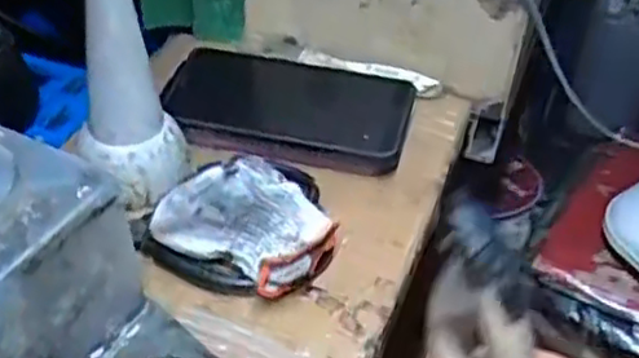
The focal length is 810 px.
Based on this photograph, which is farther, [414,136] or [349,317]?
[414,136]

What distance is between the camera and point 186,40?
621 millimetres

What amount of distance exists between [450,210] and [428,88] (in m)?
0.423

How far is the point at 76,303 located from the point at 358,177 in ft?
0.742

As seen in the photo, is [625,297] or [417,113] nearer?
[417,113]

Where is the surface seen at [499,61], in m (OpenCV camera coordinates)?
(0.122, -0.079, 0.552)

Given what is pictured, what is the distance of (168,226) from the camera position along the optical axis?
41.8 cm

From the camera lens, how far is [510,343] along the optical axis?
133 millimetres

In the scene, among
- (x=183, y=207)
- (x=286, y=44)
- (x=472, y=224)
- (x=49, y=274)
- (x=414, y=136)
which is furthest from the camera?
(x=472, y=224)

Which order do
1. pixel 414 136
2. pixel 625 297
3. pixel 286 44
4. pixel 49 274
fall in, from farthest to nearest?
pixel 625 297 → pixel 286 44 → pixel 414 136 → pixel 49 274

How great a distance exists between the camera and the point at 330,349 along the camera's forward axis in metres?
0.399

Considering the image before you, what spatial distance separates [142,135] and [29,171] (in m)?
0.142

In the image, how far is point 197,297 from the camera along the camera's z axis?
0.421 metres

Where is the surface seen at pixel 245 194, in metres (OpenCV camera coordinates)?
(-0.037, 0.008, 0.402)

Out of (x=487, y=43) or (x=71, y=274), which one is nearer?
(x=71, y=274)

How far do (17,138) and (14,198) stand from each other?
0.039m

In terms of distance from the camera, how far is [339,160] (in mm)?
500

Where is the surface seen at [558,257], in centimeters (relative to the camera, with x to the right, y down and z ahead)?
(20.5, 6.8, 69.8)

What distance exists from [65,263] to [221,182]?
10.9 cm

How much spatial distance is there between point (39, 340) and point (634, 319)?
0.512 m

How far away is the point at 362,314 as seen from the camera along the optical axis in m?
0.417

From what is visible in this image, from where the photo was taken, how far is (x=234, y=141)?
19.96 inches

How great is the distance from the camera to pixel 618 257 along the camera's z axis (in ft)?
2.243
